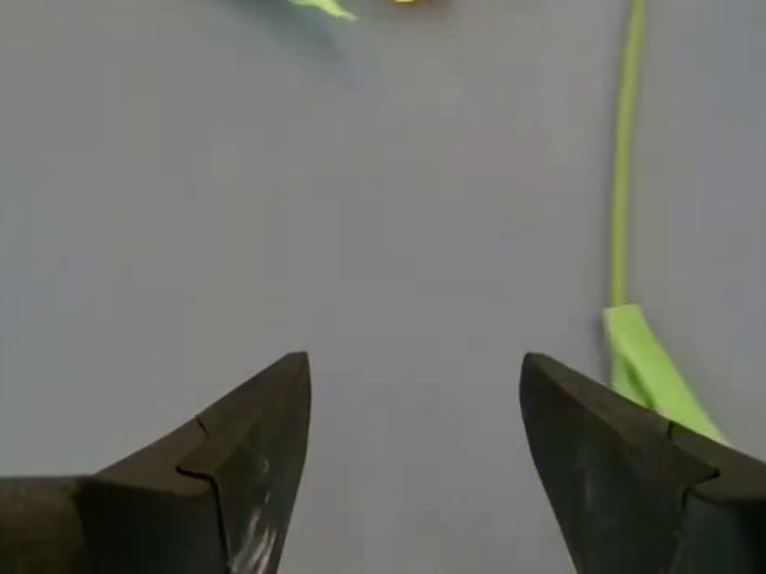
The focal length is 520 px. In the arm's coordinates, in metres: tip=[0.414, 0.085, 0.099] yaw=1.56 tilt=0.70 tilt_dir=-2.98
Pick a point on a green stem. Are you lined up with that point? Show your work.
Green stem: at (624, 160)
Going straight down, the gripper lands at: (433, 415)
Offset right in the image: about 0.083 m
Offset up in the image: about 0.104 m
Image right, in the arm's axes = (cos(yaw), sin(yaw)) = (cos(1.56), sin(1.56)) = (0.011, 1.000)
Image up, in the arm's axes = (-sin(yaw), cos(yaw)) = (-1.000, 0.011)
Move = offset right * image right + offset up * image up = 0.083 * (0.011, 1.000) + 0.104 * (-1.000, 0.011) = (-0.103, 0.084) m
Target = tip + move = (0.414, 0.085) + (-0.103, 0.084) = (0.311, 0.169) m
Distance to move = sqrt((-0.103)^2 + 0.084^2) = 0.133 m
Lined up (within 0.02 m)? 0.133 >= 0.02, so no
